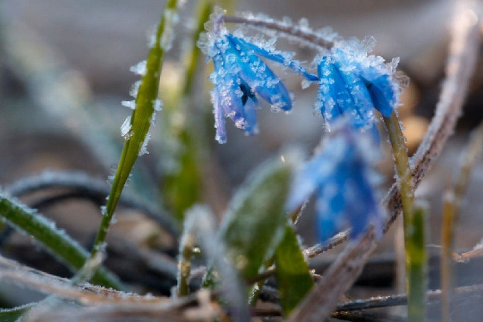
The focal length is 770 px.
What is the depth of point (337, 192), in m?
0.068
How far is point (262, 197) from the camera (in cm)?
7.2
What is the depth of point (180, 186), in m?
0.148
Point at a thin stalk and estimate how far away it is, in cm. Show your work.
Location: (405, 201)
Edges: (395, 113), (420, 320)
Size in the image = sqrt((420 - 395)^2 + (320 - 113)^2) = 209 px
Physical size ≈ 2.2 cm
Distance = focal length * physical size / size in the image = 770 * 2.2 / 209 = 8.1 cm
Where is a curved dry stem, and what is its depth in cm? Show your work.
Location: (87, 190)
Edges: (17, 180), (176, 226)
Size in the image = sqrt((176 - 17)^2 + (226 - 180)^2) = 166 px
Physical size ≈ 2.6 cm
Distance = focal length * physical size / size in the image = 770 * 2.6 / 166 = 12.1 cm
